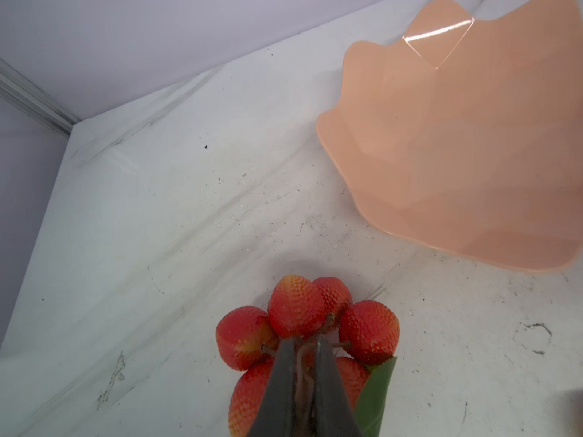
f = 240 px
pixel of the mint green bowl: Not visible.
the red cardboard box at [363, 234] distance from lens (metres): No red cardboard box visible.
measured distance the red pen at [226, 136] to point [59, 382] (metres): No red pen in view.
